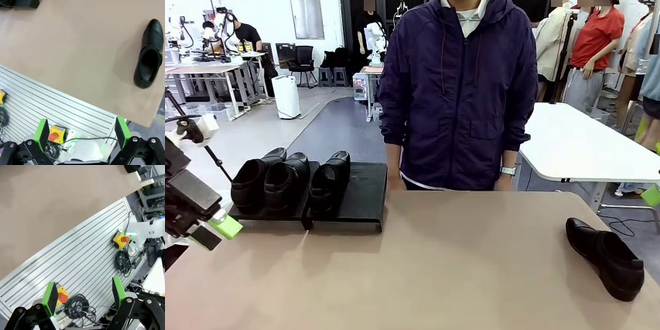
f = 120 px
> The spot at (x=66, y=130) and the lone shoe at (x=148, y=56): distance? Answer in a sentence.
It's about 52.9 centimetres.
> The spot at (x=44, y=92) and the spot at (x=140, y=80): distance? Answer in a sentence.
It's about 51.1 centimetres.
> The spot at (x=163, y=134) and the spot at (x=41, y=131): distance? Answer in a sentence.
It's about 152.9 centimetres.
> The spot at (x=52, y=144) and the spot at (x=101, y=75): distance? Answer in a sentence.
It's about 48.0 centimetres.
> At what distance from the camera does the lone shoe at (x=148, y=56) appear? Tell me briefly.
Somewhere near 38.2 centimetres.
